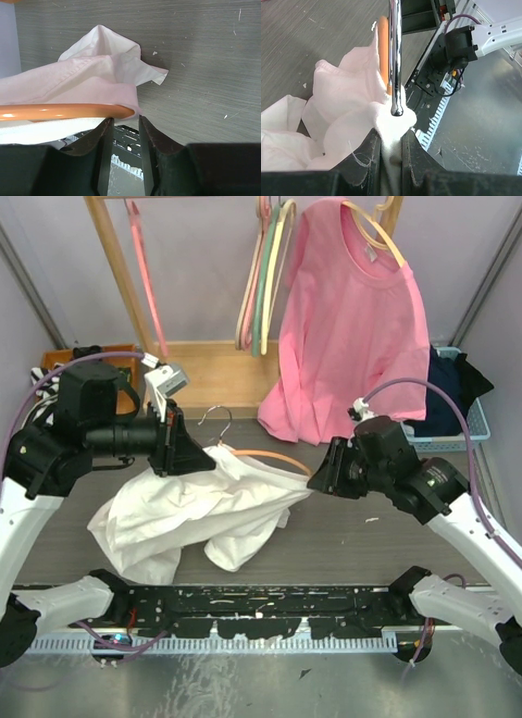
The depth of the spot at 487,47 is 50.4 centimeters.
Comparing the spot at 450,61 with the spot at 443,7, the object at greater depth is the spot at 450,61.
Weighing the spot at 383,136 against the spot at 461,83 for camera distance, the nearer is the spot at 383,136.
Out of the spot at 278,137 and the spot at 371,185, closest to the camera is the spot at 371,185.
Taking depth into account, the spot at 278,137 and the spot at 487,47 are 46.7 centimeters apart.
